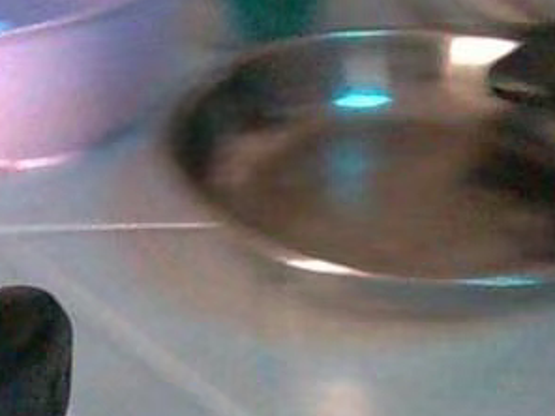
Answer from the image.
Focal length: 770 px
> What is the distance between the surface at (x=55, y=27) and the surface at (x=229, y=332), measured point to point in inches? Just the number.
4.6
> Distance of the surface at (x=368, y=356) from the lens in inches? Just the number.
7.7
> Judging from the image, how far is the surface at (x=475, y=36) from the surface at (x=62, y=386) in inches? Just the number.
9.9
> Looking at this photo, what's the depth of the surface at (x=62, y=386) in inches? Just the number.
3.8
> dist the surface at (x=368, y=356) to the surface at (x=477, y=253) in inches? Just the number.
2.3
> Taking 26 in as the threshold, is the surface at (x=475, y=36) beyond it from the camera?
No
